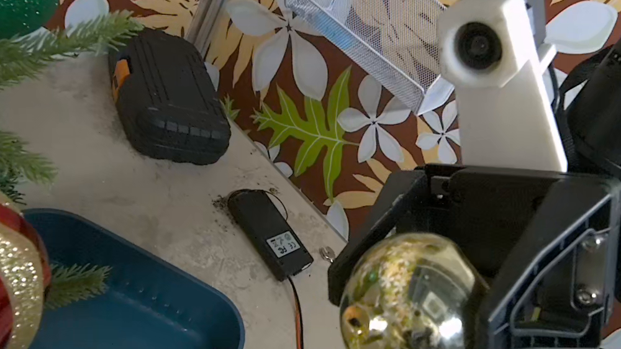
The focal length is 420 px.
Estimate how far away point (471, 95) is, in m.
0.199
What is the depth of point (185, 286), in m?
0.448
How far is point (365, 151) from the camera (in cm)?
77.8
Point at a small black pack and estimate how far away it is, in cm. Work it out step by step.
Location: (269, 232)
Edges: (239, 190), (300, 272)
Size in pixels = sqrt((300 - 239)^2 + (272 - 190)^2) = 102 px
True size ≈ 15.2 cm
Distance from the camera = focal length * true size / size in pixels = 420 * 15.2 / 102 = 62.6 cm
